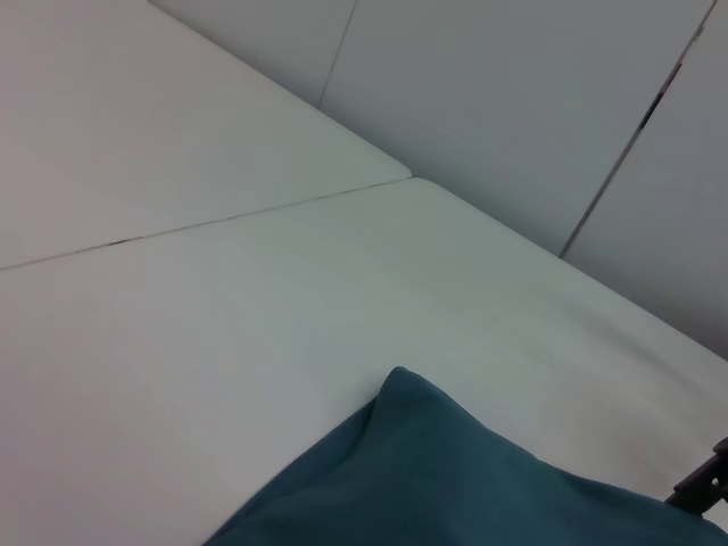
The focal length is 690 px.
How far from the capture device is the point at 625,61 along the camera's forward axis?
0.747 meters

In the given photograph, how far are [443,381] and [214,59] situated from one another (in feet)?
2.100

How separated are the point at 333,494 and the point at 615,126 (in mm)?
576

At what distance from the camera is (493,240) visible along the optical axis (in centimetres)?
77.0

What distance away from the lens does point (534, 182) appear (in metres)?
0.830

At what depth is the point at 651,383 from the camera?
0.618 metres

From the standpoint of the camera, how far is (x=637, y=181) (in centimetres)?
76.9

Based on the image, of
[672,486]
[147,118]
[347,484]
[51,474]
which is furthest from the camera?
[147,118]

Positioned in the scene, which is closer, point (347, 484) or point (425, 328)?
point (347, 484)

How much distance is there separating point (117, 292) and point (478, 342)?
281 mm

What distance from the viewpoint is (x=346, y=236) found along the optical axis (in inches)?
25.18

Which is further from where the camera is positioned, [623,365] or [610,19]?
[610,19]

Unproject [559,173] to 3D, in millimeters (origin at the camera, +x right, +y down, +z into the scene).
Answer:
(237, -122, 812)

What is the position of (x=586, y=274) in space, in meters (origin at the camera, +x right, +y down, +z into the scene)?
(0.261, -0.004, 0.789)

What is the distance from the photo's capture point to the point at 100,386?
0.368 m

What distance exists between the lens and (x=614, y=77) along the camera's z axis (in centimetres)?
75.6

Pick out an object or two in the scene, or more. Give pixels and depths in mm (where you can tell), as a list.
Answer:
- table [203,217]: 564 mm
- shirt [455,477]

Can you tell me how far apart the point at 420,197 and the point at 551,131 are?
17.0 centimetres
